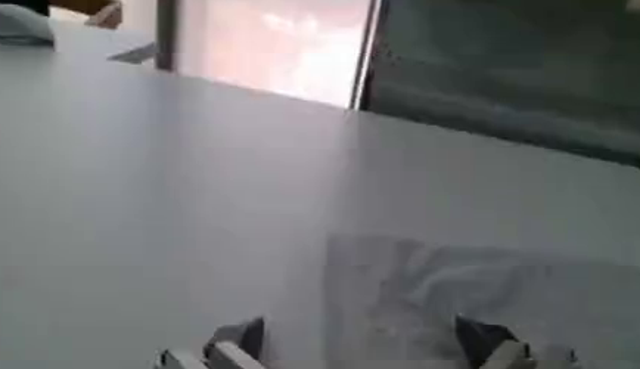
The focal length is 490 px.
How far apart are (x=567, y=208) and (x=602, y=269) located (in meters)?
0.110

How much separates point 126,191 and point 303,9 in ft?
4.786

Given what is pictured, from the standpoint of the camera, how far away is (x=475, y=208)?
399 millimetres

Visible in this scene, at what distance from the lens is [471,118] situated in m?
1.125

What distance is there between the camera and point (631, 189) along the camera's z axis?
52.7 cm

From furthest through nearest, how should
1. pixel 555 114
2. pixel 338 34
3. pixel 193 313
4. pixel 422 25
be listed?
pixel 338 34 → pixel 422 25 → pixel 555 114 → pixel 193 313

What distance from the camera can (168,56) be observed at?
1.769 meters

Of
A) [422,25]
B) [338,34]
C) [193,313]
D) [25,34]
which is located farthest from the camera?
[338,34]

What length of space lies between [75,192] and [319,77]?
1.478 metres

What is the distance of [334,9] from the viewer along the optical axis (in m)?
1.643

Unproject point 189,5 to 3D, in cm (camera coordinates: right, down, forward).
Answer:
(-44.4, -60.8, 170.7)

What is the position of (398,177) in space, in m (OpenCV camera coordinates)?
(0.070, -0.005, 0.433)

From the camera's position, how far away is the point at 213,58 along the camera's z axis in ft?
5.775

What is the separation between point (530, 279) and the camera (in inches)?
12.06

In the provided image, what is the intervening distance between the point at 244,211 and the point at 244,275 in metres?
0.074

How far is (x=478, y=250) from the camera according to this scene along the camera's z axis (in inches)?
13.01

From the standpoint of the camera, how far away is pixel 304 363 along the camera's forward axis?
0.669 ft

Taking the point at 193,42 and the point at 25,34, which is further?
the point at 193,42

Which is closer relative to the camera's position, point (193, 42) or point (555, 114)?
point (555, 114)

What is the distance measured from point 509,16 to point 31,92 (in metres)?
1.303

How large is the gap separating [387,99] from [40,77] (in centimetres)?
75.7

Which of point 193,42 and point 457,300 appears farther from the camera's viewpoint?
point 193,42

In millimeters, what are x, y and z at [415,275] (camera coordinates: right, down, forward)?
(57, 55, 288)
